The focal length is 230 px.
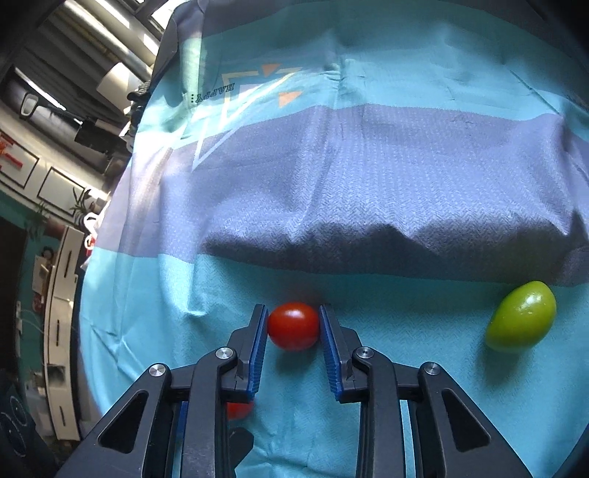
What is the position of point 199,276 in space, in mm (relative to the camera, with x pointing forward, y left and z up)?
(137, 60, -16)

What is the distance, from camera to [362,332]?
0.114 metres

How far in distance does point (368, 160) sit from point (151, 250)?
0.754ft

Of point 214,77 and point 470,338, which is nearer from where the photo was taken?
point 470,338

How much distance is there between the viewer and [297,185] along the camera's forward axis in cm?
14.5

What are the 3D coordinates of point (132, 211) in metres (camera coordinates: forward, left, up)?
(0.236, 0.207, 0.052)

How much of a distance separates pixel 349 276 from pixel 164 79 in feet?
1.615

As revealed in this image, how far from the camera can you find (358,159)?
143 millimetres

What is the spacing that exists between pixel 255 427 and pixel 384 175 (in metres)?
0.183

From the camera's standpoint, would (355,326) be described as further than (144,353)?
No

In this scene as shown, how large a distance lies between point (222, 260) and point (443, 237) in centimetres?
12.5

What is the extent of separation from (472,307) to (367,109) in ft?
0.567

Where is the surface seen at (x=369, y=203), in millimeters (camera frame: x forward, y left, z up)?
(109, -38, 25)

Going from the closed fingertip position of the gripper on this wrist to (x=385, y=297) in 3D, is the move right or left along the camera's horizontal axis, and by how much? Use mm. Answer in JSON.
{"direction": "right", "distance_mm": 47}

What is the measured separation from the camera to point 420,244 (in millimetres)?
91

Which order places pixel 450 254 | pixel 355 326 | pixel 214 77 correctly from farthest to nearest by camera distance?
pixel 214 77 → pixel 355 326 → pixel 450 254

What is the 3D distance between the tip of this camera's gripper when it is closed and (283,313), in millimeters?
18

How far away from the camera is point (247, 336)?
90 millimetres

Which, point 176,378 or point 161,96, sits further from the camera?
point 161,96

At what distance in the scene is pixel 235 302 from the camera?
0.139 m

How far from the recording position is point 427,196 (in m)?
0.104

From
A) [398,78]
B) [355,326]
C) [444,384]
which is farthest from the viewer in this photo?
[398,78]

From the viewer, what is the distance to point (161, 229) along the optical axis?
195 millimetres

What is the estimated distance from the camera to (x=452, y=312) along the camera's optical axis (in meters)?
0.095

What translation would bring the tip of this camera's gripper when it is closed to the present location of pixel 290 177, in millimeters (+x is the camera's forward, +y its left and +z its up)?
(25, 3, 89)

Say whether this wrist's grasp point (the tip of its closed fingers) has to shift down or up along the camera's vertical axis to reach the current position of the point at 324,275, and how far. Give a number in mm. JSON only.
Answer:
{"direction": "up", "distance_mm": 24}

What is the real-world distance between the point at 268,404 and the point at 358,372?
3.17 inches
